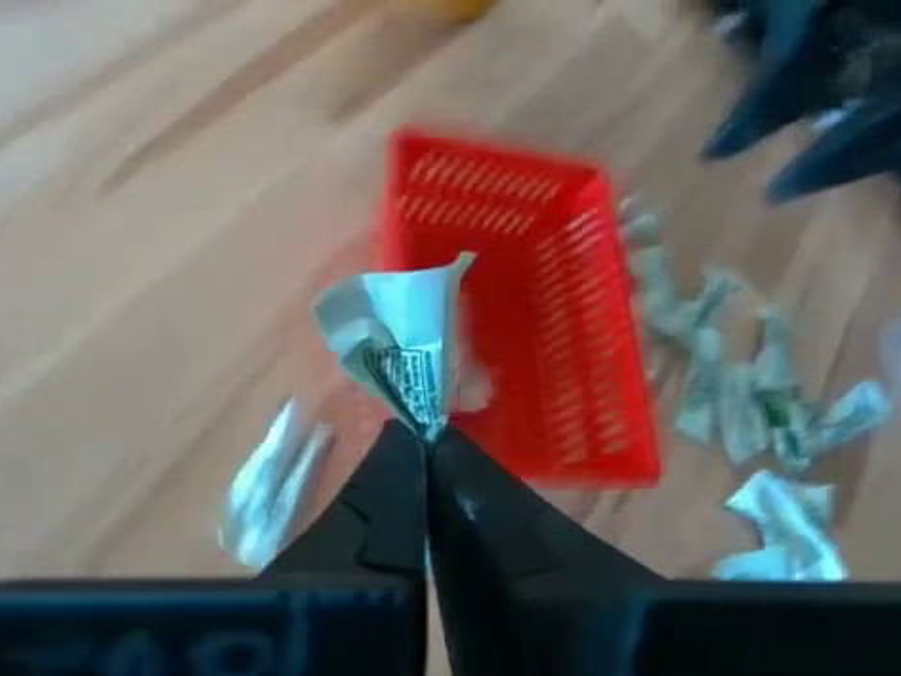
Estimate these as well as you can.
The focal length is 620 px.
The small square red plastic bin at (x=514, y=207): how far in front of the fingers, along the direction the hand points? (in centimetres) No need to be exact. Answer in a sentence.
I'd say 22 centimetres.

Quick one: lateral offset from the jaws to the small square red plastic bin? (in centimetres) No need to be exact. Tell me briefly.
Looks like 6 centimetres to the right.

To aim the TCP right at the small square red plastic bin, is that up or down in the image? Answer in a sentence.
Camera frame says up.

